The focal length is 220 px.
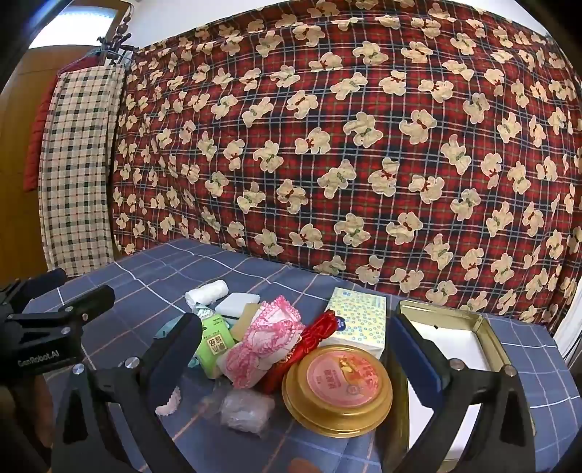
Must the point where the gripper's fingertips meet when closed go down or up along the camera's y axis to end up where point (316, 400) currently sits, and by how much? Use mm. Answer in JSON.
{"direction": "down", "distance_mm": 96}

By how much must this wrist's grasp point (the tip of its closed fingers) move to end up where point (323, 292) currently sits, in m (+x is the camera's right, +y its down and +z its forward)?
(0.061, 0.049, 0.321)

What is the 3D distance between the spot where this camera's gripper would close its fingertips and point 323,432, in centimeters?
12.7

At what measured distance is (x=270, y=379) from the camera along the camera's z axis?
21.6 centimetres

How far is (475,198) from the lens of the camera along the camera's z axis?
33.3 centimetres

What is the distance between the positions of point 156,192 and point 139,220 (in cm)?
16.2

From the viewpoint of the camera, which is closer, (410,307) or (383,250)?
(410,307)

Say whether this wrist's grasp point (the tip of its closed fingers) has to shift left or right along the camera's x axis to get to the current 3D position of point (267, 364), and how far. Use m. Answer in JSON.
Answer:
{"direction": "left", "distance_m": 0.028}

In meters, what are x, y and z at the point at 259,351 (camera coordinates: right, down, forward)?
(-0.034, 0.099, 0.202)

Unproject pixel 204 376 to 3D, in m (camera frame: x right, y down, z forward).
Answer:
(-0.108, 0.152, 0.224)

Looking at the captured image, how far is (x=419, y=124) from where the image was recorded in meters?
0.323

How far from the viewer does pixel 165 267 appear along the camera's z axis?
45.7cm

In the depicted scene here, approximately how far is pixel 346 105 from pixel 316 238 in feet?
0.950

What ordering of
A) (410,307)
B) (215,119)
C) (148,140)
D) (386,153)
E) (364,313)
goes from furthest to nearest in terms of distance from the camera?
(148,140)
(215,119)
(386,153)
(410,307)
(364,313)

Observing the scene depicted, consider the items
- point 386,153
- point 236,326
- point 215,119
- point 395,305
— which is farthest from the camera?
point 215,119

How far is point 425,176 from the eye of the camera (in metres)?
0.361

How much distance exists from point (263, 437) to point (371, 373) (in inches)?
5.09

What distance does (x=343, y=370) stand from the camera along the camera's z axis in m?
0.202

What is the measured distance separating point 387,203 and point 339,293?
0.202m

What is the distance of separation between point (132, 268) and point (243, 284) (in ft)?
0.915

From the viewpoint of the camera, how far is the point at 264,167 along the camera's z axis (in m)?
0.460

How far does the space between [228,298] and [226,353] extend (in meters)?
0.139

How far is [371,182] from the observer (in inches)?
15.79

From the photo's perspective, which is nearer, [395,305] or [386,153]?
[386,153]

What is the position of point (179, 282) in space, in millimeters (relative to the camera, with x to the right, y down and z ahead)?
(-234, 65, 413)

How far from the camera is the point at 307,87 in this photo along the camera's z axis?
0.386 meters
